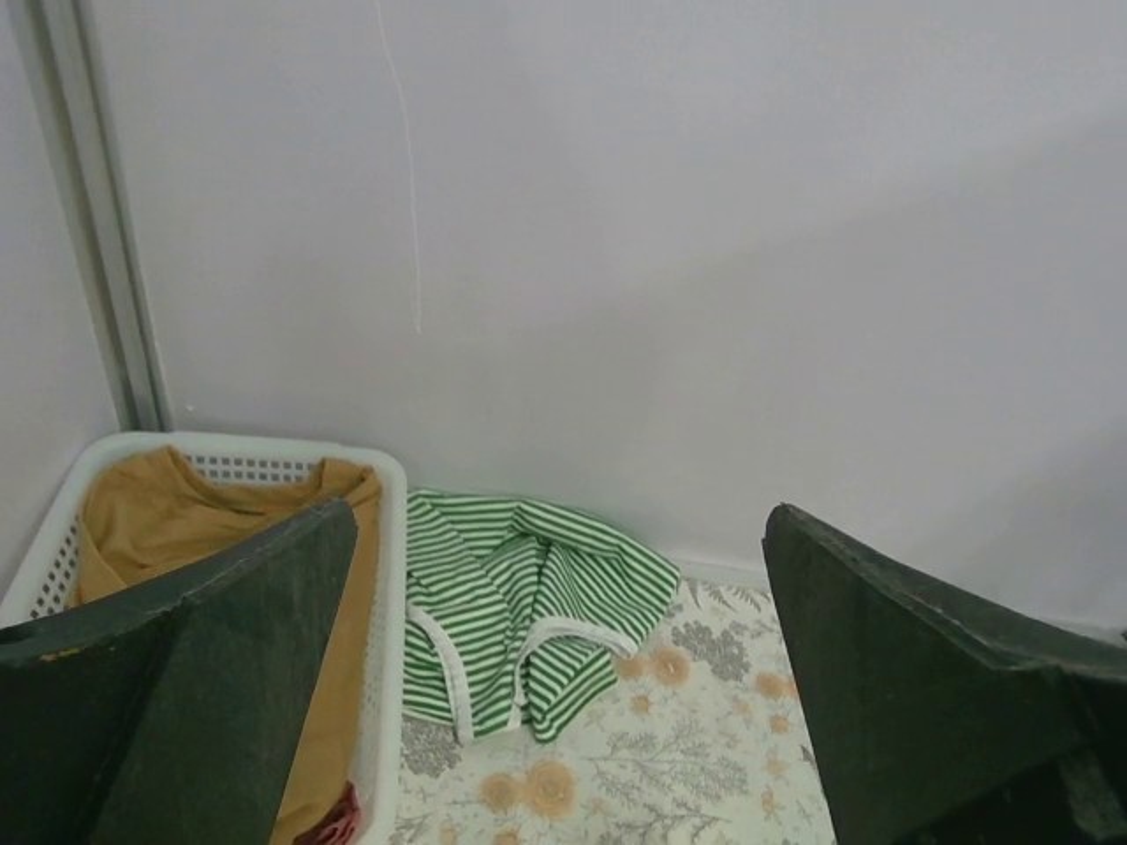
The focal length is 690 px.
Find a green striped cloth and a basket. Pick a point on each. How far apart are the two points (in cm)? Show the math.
Green striped cloth: pixel (525, 590), depth ≈ 66.3 cm
Basket: pixel (224, 458), depth ≈ 60.5 cm
Offset in the image plane ≈ 29.4 cm
Depth offset = 66.3 - 60.5 = 5.8 cm
Total distance = sqrt(offset in the image plane^2 + depth offset^2) = sqrt(29.4^2 + 5.8^2) = 30.0 cm
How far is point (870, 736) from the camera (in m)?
0.10
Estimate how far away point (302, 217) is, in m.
0.50
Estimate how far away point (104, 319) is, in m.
0.54
